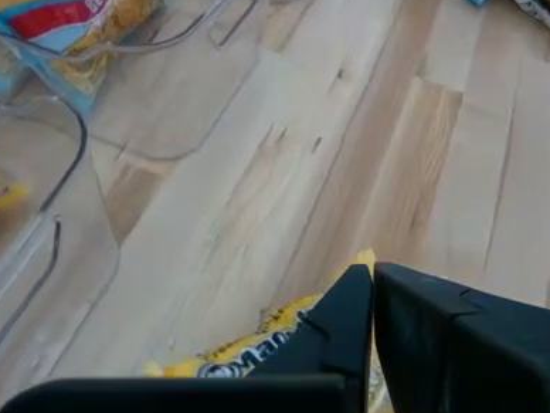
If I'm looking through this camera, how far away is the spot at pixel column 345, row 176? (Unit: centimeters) The distance from the camera to the spot at pixel column 345, row 176 is 32.6 centimeters.
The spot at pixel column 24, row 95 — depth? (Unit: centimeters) From the lens, the spot at pixel column 24, row 95 is about 35.2 centimeters away.
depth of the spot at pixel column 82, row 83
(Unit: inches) The z-distance from the camera to the spot at pixel column 82, row 83 is 13.0 inches.
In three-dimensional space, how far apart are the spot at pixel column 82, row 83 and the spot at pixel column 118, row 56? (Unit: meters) A string stretched from the spot at pixel column 82, row 83 to the spot at pixel column 118, row 56 would measure 0.059 meters.
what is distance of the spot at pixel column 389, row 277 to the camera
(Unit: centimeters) The depth of the spot at pixel column 389, row 277 is 9.2 centimeters.
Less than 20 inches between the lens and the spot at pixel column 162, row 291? Yes.
